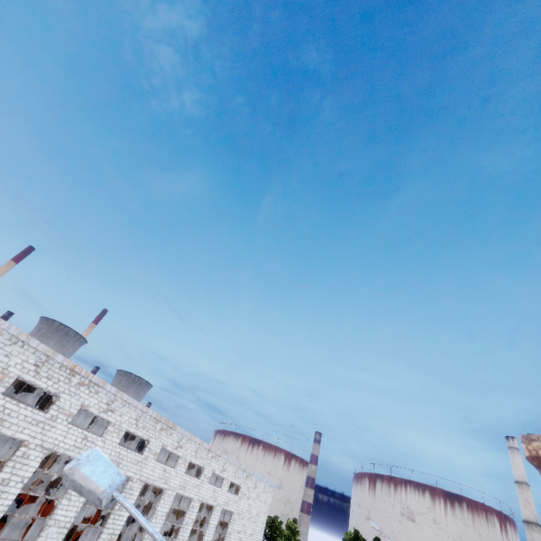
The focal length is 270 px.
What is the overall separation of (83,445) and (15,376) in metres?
6.69

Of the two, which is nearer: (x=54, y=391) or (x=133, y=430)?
(x=54, y=391)

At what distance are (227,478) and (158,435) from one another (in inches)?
536

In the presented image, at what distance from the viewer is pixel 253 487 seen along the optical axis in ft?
119

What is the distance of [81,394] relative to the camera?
18281mm

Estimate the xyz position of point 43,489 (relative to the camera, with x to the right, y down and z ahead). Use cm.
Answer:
(-3540, 3421, 4219)

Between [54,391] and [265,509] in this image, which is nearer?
[54,391]

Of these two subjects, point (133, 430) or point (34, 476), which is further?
point (34, 476)

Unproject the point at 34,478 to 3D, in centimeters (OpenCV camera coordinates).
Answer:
(-2642, 2321, 3025)

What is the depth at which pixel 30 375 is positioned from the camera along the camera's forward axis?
1589 cm

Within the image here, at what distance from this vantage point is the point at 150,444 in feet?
74.5

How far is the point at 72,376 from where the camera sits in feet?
58.5

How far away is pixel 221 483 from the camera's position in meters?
30.8

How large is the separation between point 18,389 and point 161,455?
22.2 m

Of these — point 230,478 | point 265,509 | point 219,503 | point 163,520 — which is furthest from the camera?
point 265,509

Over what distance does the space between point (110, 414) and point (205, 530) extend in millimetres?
19160

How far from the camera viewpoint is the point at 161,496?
2361cm

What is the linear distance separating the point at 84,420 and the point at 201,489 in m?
18.7

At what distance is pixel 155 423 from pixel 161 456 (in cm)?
2431

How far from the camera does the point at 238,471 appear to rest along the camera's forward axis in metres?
33.5

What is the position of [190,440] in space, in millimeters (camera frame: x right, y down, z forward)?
(-7900, 16844, 26750)

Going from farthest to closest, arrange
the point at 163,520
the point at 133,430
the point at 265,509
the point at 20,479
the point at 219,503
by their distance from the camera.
1. the point at 265,509
2. the point at 219,503
3. the point at 163,520
4. the point at 133,430
5. the point at 20,479

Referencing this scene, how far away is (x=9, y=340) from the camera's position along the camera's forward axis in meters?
15.2
